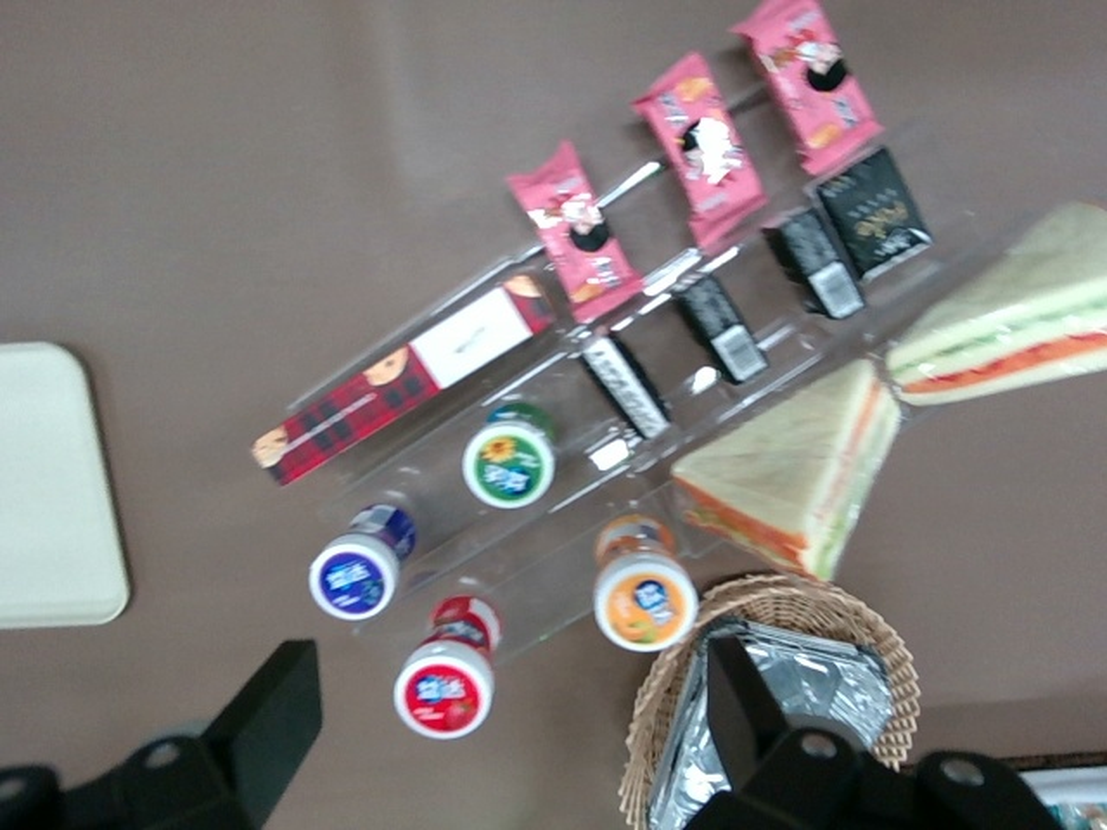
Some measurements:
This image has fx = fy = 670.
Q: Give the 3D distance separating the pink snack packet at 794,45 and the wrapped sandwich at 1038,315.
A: 0.249 m.
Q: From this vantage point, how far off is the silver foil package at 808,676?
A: 0.552 m.
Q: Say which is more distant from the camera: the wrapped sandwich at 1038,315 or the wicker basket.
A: The wicker basket.
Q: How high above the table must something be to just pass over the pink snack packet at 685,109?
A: 0.068 m.
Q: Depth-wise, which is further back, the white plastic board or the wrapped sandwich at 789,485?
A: The white plastic board.
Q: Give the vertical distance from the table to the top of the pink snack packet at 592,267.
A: 0.069 m.
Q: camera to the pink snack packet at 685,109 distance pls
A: 0.468 m.
